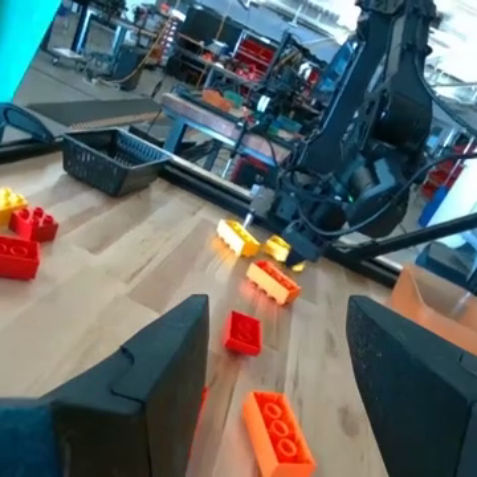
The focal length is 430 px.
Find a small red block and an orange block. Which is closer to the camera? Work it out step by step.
Small red block: at (241, 330), depth ≈ 41.0 cm
Orange block: at (284, 455), depth ≈ 29.2 cm
Depths: 29.2 < 41.0
Answer: orange block
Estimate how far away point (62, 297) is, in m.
0.373
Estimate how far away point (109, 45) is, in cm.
437.5
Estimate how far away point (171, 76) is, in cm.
430.6
